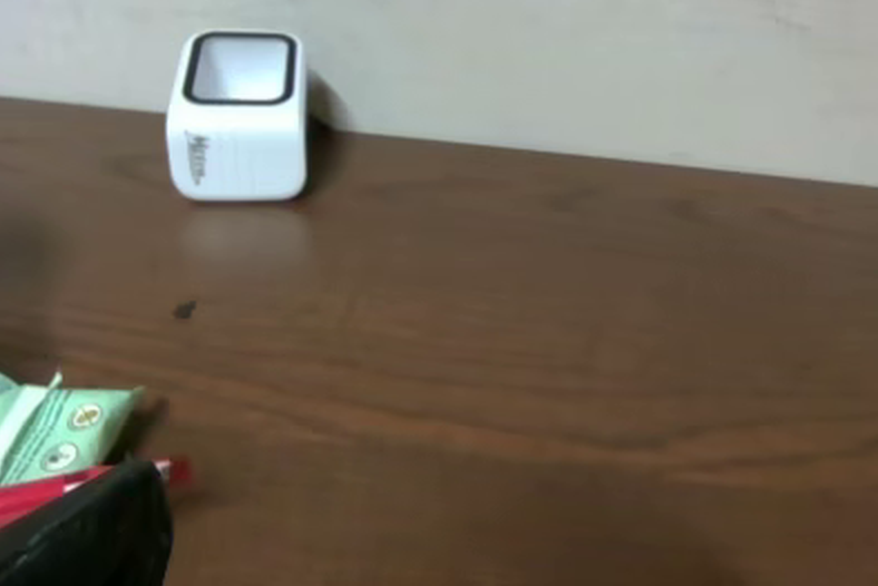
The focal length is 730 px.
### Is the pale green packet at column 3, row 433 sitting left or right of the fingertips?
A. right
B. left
B. left

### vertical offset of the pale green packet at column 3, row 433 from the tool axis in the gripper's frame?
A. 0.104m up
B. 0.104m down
B. 0.104m down

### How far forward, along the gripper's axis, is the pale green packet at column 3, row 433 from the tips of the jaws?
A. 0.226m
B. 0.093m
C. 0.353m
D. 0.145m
D. 0.145m

